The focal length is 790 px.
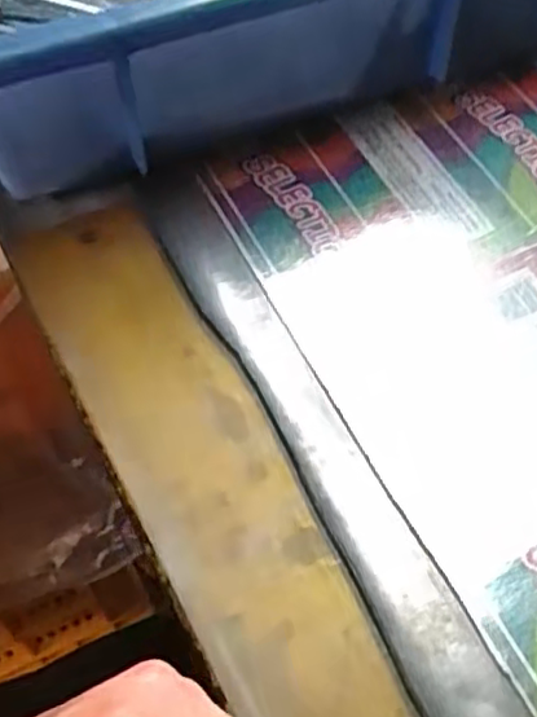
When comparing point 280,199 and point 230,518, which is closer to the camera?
point 230,518

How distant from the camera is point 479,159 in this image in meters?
0.367

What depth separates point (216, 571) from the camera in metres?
0.254

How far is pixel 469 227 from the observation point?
0.340 metres

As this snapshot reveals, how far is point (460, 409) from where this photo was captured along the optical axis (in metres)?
0.287

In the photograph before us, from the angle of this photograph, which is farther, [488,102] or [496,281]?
[488,102]

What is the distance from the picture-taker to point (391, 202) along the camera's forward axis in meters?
0.347

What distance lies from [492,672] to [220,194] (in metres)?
0.222

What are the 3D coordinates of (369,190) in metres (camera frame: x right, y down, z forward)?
(0.046, -0.073, 0.354)

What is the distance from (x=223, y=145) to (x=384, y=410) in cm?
15.6

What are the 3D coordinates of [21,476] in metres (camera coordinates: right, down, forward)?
(-0.187, 0.093, 0.623)

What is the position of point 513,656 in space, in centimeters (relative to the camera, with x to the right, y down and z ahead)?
(7.5, 9.2, 23.0)

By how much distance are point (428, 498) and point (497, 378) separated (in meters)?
0.059

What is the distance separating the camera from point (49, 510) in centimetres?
65.1

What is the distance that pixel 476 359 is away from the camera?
29.9 cm

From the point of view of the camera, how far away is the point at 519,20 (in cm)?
37.8

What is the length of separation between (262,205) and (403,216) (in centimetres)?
6.3

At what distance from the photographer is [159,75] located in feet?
1.052

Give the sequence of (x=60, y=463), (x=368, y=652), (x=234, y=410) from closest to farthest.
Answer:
(x=368, y=652)
(x=234, y=410)
(x=60, y=463)

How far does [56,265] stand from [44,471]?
0.326 m

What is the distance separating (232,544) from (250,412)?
5.2 cm

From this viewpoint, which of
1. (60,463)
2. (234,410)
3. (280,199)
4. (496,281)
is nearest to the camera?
(234,410)

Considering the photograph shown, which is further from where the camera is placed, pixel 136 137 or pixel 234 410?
pixel 136 137
